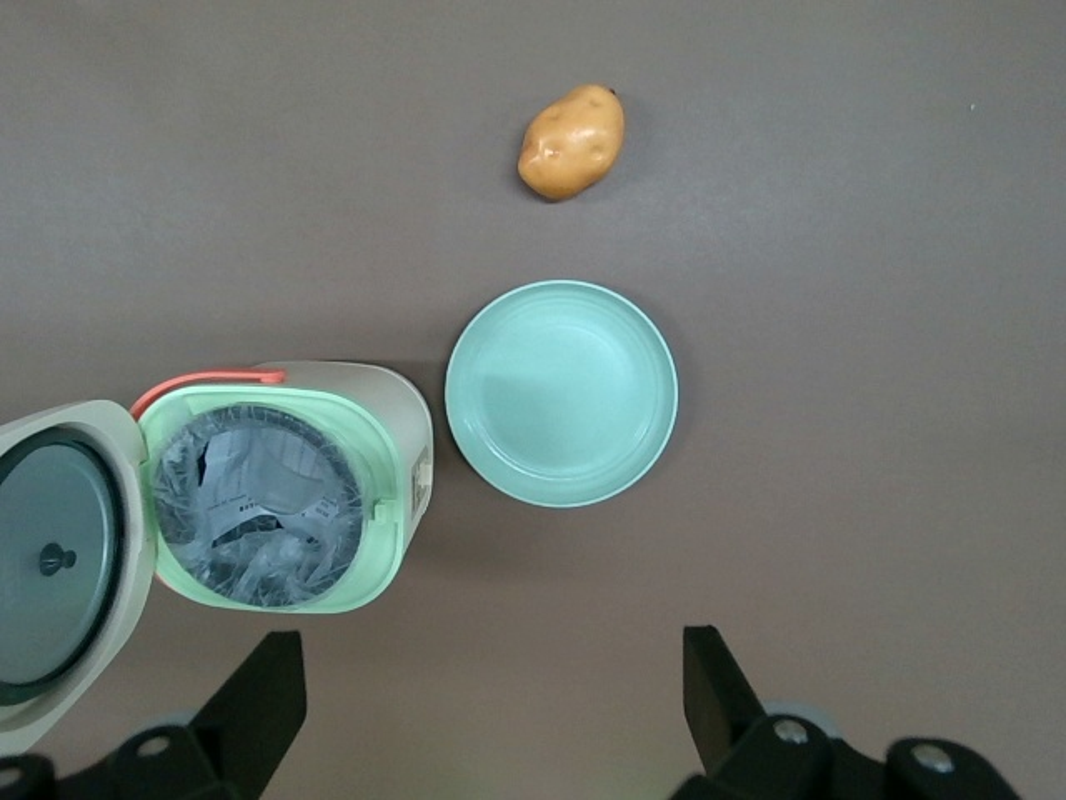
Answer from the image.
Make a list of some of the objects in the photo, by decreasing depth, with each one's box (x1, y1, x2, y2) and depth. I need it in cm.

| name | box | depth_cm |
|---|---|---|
| turquoise plate | [445, 280, 678, 507] | 57.2 |
| brown potato | [518, 85, 625, 200] | 48.0 |
| small trash bin | [0, 362, 433, 755] | 40.8 |

